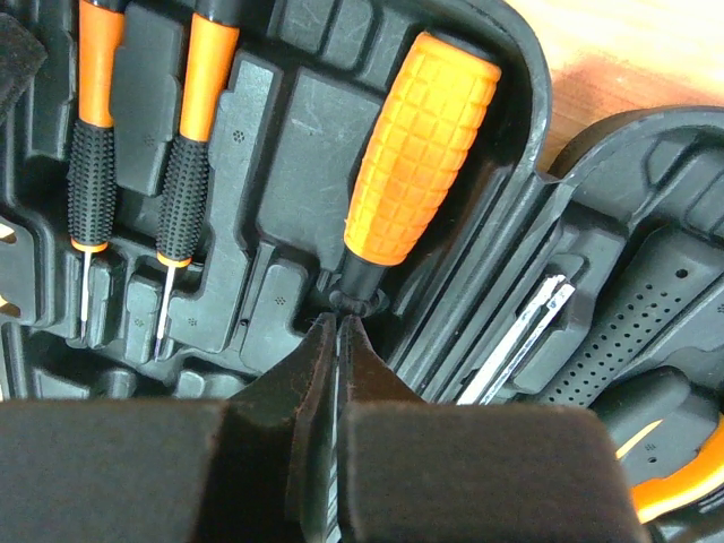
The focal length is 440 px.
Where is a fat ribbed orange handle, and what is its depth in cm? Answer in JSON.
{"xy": [421, 147], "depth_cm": 10.6}
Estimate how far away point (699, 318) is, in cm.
13.6
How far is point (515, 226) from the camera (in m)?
0.116
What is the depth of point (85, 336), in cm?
17.1
